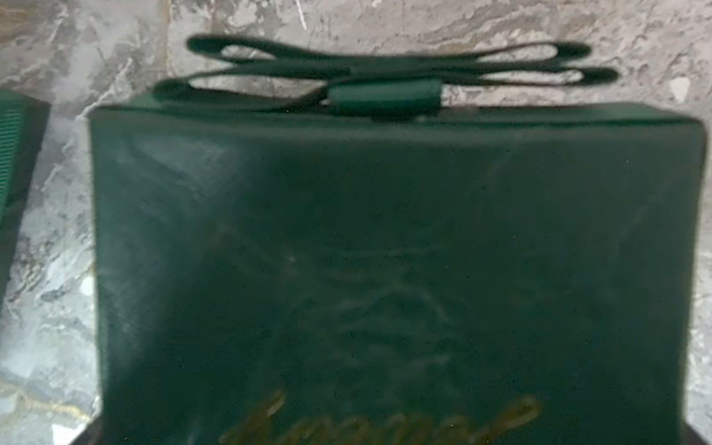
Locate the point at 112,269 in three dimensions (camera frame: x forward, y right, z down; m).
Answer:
(0.084, -0.033, 0.005)

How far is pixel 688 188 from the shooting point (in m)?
0.079

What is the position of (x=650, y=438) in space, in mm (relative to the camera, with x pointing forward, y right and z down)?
(88, 43, 28)

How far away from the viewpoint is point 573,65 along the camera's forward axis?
0.150 metres

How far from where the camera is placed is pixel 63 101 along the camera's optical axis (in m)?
0.171

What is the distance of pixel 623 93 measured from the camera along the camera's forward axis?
0.496 ft

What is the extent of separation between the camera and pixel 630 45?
5.84 inches

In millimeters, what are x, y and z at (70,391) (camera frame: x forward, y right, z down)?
(189, -83, 44)

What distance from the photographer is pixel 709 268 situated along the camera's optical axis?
158mm

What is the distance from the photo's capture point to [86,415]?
0.620ft

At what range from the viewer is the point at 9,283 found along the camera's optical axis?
0.605 ft

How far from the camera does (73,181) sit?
17.6 centimetres

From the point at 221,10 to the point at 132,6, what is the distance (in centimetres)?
2.6
